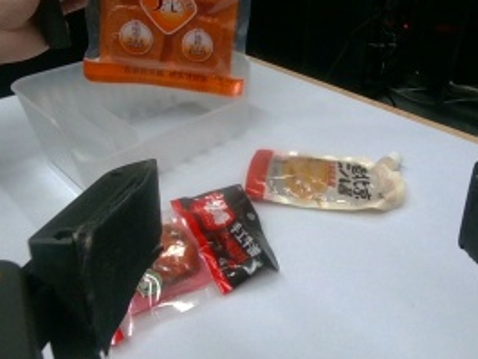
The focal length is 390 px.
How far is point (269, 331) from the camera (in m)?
0.281
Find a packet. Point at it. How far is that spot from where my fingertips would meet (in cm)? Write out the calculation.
Where the fingertips would meet: pixel (302, 188), depth ~ 11.2 cm
Packet: pixel (294, 179), depth ~ 40.1 cm
Ahead = object depth - fingertip depth = 40.1 - 11.2 = 28.9 cm
Right of the fingertips ~ 1.5 cm
Down from the fingertips ~ 0.8 cm
Total distance = sqrt(ahead**2 + right**2 + down**2) = sqrt(28.9**2 + 1.5**2 + 0.8**2) = 28.9 cm
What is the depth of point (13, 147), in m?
0.468
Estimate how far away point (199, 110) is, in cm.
55.4
